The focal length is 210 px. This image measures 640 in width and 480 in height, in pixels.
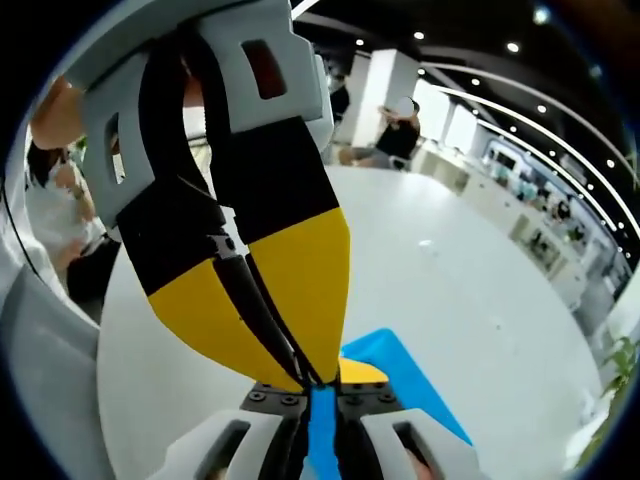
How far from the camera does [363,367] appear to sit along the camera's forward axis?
0.298 feet

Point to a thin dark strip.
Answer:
(269, 318)

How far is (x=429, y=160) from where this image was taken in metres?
2.382

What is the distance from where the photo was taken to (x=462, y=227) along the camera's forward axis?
21.85 inches

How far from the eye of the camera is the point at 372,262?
347 millimetres

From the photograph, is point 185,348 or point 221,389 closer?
point 221,389

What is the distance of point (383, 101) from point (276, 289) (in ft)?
11.516

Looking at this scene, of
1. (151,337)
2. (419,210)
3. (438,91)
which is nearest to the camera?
(151,337)

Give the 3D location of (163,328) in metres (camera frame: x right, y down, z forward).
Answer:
(-0.188, 0.085, 0.189)

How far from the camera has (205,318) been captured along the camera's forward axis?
4.7 cm

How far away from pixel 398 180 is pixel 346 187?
288mm

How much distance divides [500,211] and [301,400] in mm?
2384

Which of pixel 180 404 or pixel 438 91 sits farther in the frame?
pixel 438 91

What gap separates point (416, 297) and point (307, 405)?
11.07 inches

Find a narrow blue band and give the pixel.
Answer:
[322, 436]

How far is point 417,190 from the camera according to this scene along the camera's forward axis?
704 mm

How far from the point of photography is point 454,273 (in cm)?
37.0

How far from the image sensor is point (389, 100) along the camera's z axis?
8.254 ft

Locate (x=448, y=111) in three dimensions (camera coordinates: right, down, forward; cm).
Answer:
(265.6, -307.0, 313.8)
